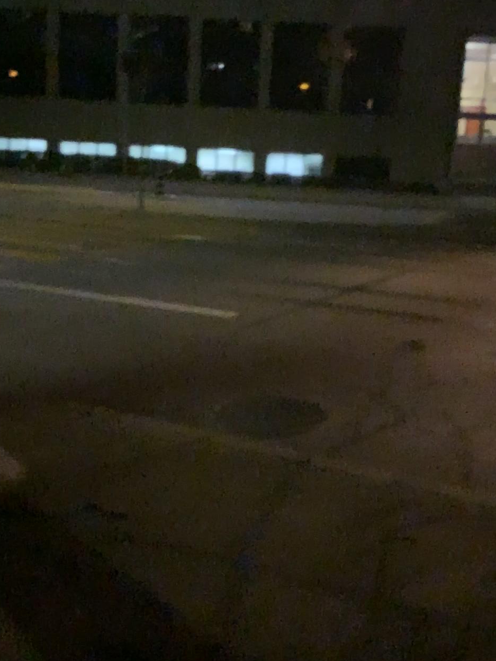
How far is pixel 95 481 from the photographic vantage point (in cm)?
377

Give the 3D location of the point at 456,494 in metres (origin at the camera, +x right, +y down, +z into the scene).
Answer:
(0.95, 0.74, 3.93)

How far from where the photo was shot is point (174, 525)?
3.31 meters

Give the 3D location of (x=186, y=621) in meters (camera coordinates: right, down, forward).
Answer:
(-0.19, 0.87, 2.60)

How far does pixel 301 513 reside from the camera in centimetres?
350

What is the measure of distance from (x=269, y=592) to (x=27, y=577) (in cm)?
81

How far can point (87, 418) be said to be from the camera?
4711 mm

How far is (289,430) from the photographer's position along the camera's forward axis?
4.72 meters

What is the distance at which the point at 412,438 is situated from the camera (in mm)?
4791

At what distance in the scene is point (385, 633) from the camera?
8.45 feet

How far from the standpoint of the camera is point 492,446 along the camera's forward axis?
4783 mm

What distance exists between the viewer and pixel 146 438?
4.42 metres

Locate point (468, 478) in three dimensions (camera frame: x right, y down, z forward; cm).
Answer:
(107, 72, 419)
